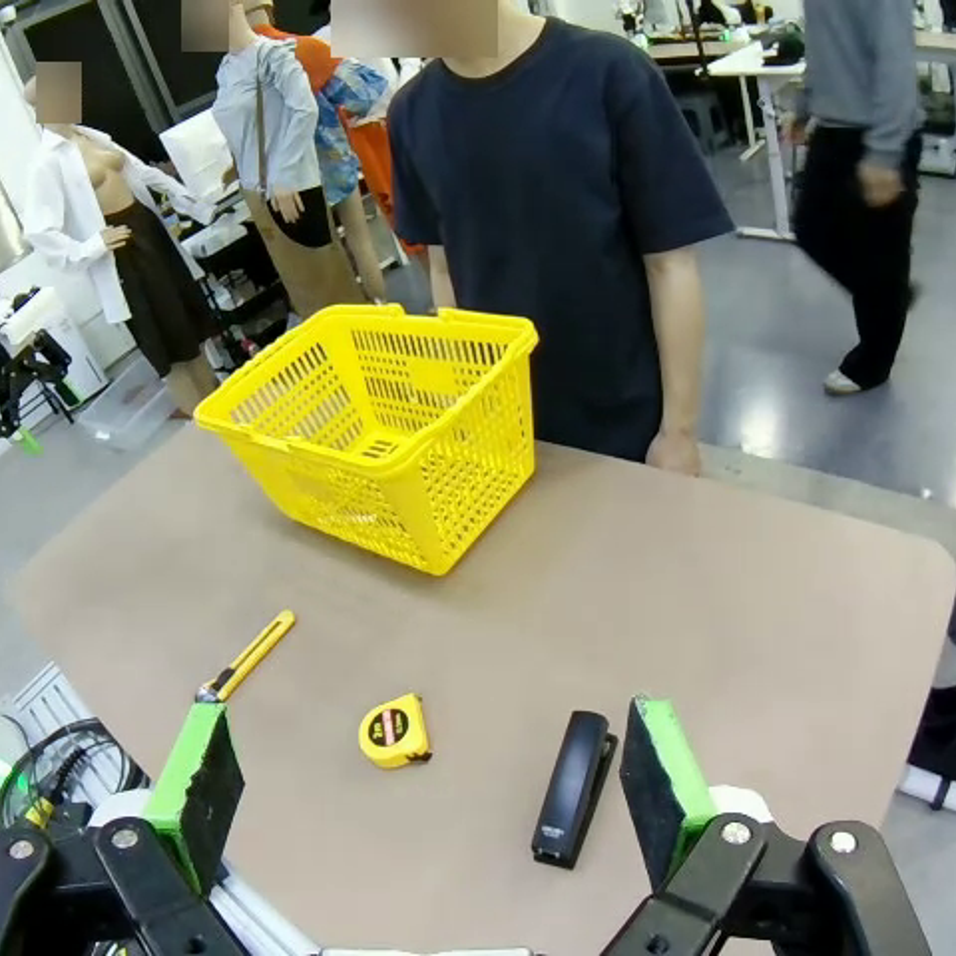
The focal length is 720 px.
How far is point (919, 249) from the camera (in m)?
2.656
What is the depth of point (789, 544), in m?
0.644
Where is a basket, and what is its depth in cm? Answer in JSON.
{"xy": [379, 419], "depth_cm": 99.4}
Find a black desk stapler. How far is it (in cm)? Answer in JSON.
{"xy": [588, 747], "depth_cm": 51.0}
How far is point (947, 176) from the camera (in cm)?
314.4
